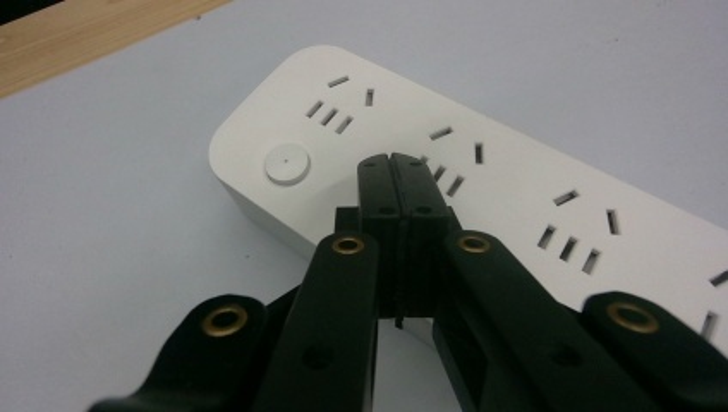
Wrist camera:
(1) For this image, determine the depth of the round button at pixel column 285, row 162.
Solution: About 119 millimetres from the camera.
